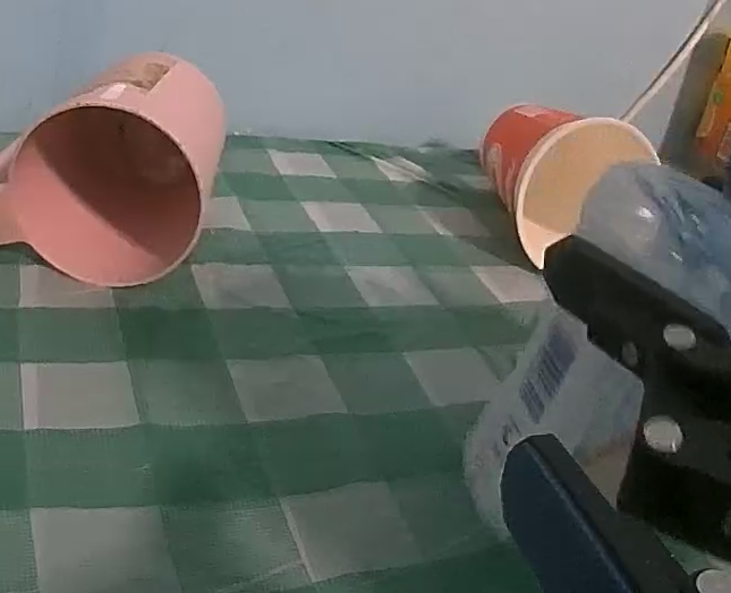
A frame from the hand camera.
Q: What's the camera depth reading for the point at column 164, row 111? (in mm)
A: 236 mm
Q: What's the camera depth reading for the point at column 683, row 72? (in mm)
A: 571 mm
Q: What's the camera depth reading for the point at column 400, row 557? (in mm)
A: 194 mm
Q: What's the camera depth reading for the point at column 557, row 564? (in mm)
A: 94 mm
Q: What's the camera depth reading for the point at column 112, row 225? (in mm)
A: 273 mm
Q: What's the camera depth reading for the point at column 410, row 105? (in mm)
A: 461 mm
